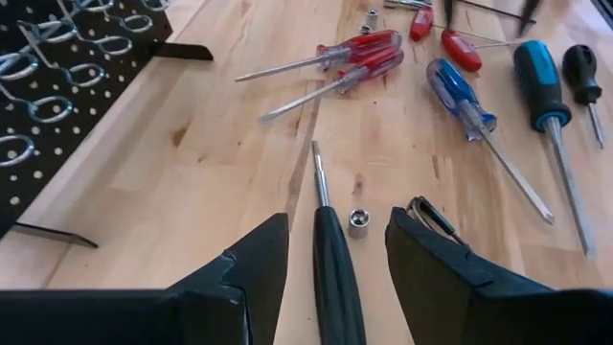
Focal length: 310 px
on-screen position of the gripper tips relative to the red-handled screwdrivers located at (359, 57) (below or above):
Below
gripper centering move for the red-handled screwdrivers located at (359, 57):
Right 4.8 centimeters / up 6.1 centimeters
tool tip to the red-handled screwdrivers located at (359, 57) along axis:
29.5 centimeters
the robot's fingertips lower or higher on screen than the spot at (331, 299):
Higher
